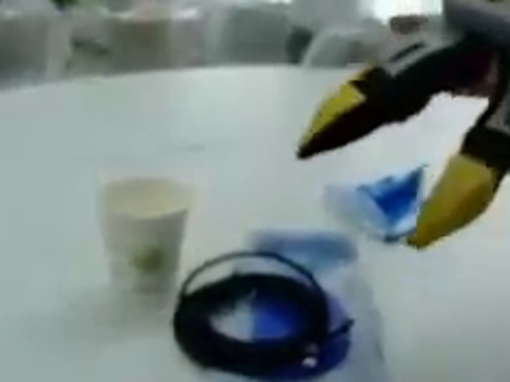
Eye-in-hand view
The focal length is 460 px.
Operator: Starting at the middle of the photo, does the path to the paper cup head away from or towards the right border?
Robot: away from
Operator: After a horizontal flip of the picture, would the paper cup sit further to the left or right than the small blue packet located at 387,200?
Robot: right
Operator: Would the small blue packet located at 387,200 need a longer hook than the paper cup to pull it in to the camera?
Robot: yes
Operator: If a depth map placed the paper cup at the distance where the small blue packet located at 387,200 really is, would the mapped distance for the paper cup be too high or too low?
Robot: too high
